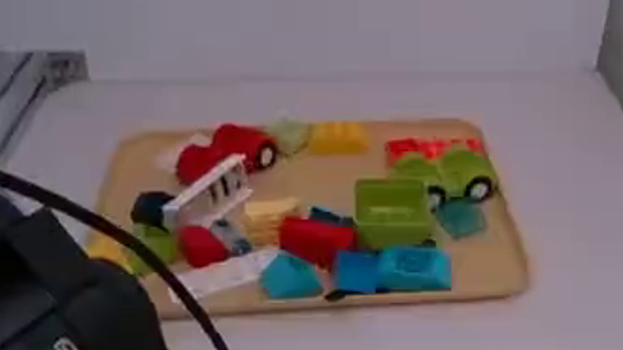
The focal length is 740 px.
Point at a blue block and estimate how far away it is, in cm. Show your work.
Location: (404, 267)
Endpoints: (378, 268), (450, 268)
Apparent span = 450 − 378 = 72 px
Actual span ≈ 5.9 cm
Depth = focal length × actual span ÷ apparent span = 740 × 5.9 ÷ 72 = 60.6 cm
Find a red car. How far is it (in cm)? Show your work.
Location: (253, 144)
Endpoints: (177, 159), (272, 141)
Apparent span = √((272 − 177)² + (159 − 141)²) = 97 px
Actual span ≈ 9.2 cm
Depth = focal length × actual span ÷ apparent span = 740 × 9.2 ÷ 97 = 70.2 cm
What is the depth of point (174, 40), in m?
0.87
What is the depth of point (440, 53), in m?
0.90
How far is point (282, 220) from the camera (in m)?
0.64
